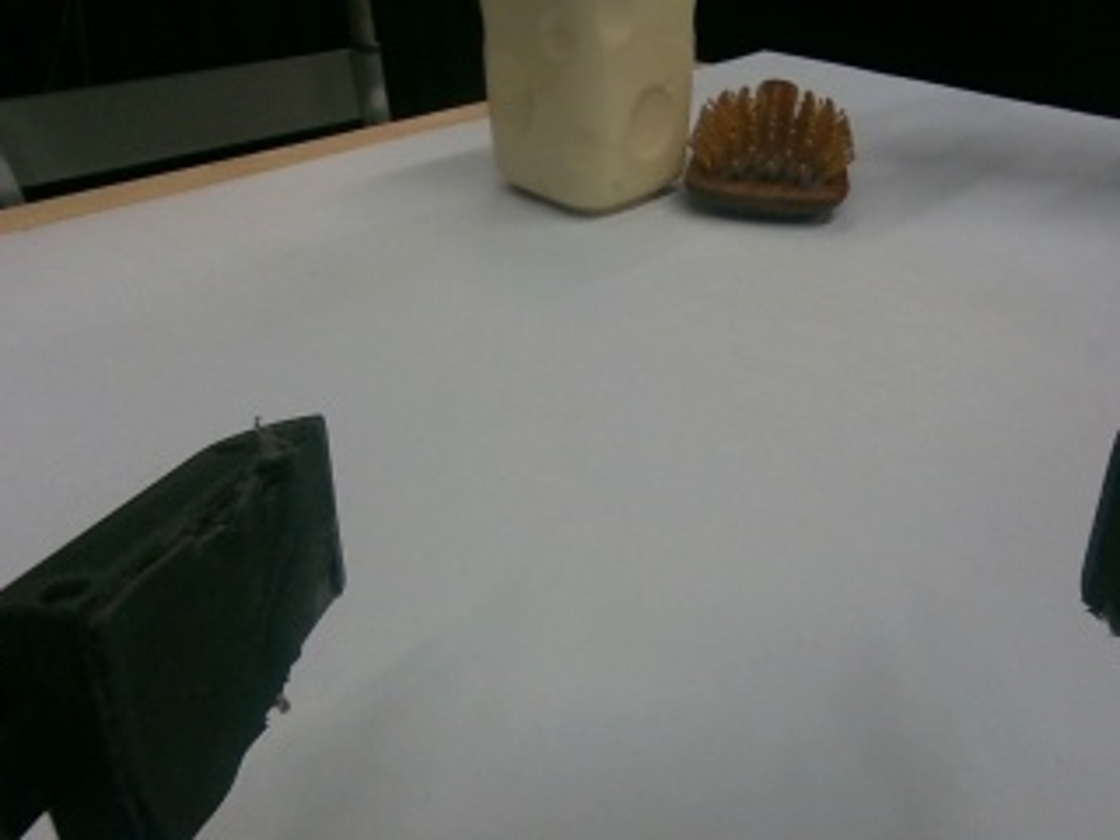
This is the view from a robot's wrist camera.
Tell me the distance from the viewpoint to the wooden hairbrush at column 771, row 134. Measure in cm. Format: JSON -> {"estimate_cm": 39.0}
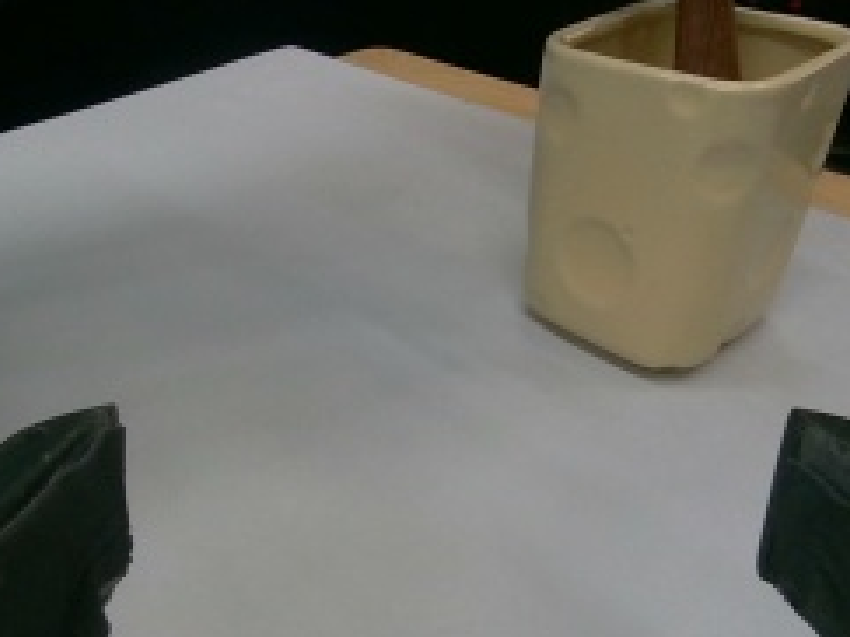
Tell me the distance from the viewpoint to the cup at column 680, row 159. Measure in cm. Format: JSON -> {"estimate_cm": 22.9}
